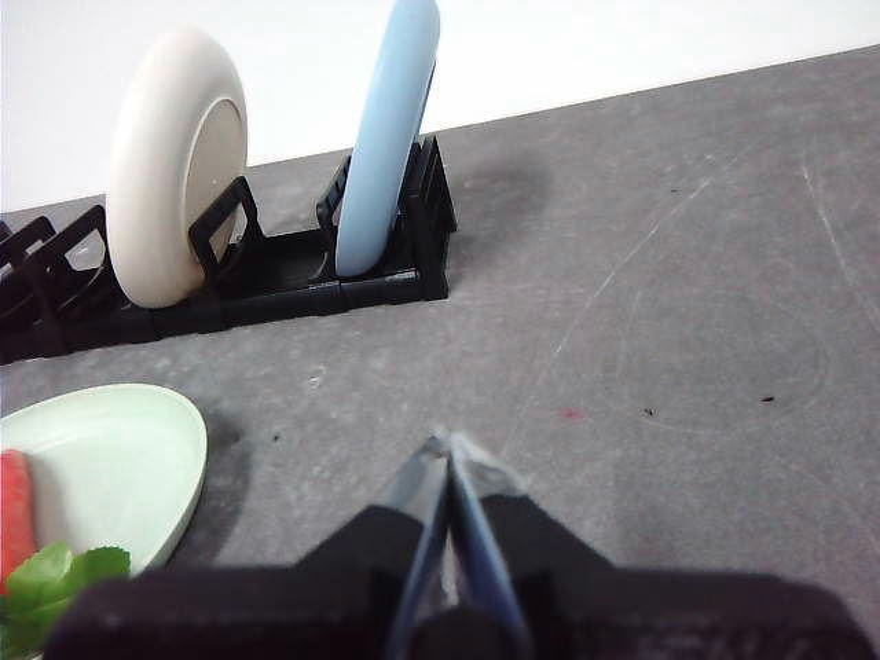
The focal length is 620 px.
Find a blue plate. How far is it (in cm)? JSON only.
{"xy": [402, 74], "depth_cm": 33.4}
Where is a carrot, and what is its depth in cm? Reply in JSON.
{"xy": [17, 530], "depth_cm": 28.2}
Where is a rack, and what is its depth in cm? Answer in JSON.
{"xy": [59, 310], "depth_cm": 47.3}
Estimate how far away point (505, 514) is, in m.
0.094
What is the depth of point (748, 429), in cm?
27.1
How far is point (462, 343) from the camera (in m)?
0.374
